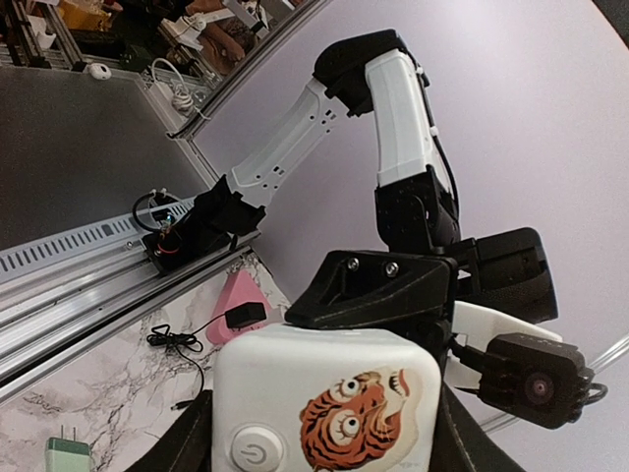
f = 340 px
1. How far away from the viewer does the point at 53,410 sit?
about 23.8 cm
2. Give me the difference in range between the point at 365,165 and the point at 379,259, the first being farther.
about 48.2 cm
3. I need to know which is nearer the camera, the point at 420,407 or the point at 385,45.
the point at 420,407
4. Please tell me the depth of the point at 285,193 as seen from the camera.
about 71.3 cm
